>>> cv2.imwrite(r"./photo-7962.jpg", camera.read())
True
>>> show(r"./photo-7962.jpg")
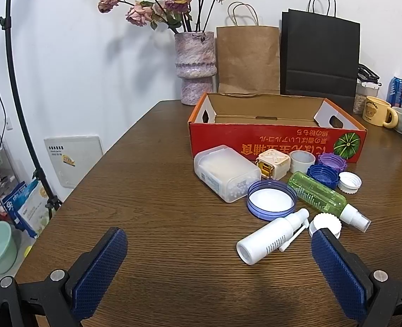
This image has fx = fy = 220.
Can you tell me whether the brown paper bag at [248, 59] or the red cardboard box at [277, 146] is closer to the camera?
red cardboard box
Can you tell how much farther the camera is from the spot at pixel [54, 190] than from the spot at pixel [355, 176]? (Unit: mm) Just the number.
899
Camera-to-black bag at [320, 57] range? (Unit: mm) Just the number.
534
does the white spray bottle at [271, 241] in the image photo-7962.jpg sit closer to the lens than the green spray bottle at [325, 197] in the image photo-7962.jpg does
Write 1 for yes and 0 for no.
1
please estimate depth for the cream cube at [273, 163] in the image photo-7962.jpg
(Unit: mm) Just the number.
304
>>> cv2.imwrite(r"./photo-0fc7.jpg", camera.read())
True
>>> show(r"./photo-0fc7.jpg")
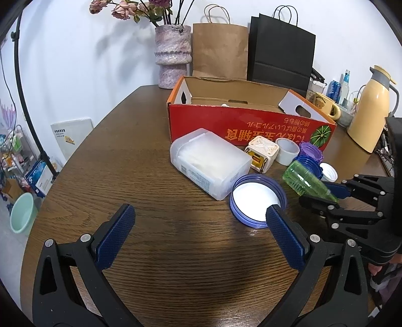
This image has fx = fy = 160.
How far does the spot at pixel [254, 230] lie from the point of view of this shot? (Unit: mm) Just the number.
143
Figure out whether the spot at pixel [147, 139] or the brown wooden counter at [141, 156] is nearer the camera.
brown wooden counter at [141, 156]
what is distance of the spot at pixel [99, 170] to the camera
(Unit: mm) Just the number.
196
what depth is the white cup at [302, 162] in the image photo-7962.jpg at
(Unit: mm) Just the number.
346
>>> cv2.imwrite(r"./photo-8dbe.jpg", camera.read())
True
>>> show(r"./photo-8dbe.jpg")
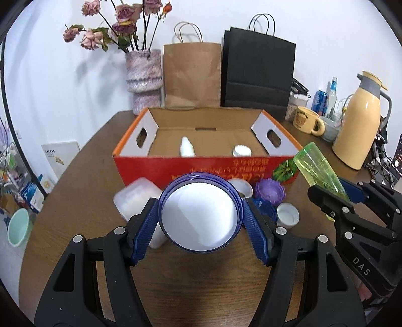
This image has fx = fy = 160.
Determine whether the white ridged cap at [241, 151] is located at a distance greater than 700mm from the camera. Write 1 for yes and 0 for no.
0
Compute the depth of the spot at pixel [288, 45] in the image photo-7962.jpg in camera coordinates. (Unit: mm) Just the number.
539
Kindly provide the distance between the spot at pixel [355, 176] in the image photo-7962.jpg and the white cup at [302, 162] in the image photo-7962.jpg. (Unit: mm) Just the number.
96
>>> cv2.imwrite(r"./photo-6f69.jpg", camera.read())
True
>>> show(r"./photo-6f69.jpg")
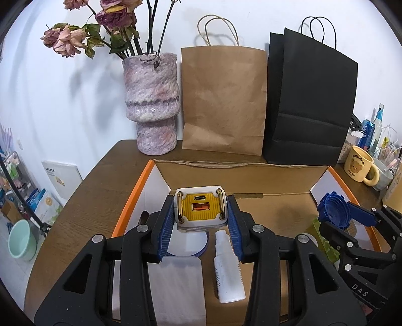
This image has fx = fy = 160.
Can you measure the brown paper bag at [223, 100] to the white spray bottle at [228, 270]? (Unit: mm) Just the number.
323
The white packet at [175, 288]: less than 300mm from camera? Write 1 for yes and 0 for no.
1
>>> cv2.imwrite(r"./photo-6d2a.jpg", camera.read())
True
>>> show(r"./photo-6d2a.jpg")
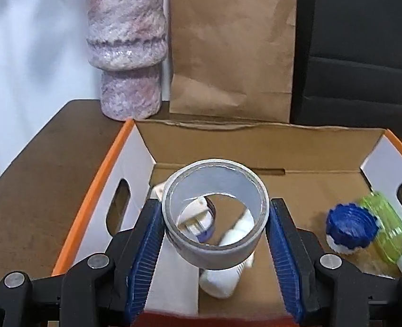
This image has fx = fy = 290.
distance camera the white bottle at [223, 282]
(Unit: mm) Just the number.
212
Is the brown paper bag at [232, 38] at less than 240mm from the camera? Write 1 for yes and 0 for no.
0
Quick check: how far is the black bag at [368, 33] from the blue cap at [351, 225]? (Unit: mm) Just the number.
296
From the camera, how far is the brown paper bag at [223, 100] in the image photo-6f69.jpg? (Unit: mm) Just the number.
331
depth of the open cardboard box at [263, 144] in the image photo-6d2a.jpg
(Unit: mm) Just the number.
343
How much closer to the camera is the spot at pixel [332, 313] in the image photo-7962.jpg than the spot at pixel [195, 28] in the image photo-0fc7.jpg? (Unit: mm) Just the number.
275
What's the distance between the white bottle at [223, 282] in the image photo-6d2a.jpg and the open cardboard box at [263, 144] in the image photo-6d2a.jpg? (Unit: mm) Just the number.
183
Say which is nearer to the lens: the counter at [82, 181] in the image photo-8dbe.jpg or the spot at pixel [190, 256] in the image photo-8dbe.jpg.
spot at pixel [190, 256] in the image photo-8dbe.jpg
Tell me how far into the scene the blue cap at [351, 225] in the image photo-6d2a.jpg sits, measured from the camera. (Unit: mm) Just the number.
243
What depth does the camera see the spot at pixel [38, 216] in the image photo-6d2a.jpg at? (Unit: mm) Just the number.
292
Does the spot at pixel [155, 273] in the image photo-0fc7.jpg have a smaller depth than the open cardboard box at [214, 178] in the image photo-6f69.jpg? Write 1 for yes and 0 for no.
1
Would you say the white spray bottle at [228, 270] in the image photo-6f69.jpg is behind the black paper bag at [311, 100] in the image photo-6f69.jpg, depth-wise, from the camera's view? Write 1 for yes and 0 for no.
0
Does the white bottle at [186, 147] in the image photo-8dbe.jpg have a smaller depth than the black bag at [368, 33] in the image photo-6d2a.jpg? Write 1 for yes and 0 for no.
1
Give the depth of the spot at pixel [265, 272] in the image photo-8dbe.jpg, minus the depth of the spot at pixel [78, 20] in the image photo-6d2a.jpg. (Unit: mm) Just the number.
-330
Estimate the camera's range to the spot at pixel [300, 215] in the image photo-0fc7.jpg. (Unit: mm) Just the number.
153
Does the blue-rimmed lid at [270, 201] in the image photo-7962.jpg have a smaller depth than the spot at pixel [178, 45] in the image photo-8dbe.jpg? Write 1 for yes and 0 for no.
1
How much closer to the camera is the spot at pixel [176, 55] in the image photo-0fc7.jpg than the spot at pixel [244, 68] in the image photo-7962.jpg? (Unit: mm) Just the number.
221
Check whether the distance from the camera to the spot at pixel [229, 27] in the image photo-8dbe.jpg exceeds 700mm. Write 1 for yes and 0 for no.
0
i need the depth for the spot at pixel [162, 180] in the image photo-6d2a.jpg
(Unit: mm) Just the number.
346
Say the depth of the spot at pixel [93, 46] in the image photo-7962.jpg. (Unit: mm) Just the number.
713
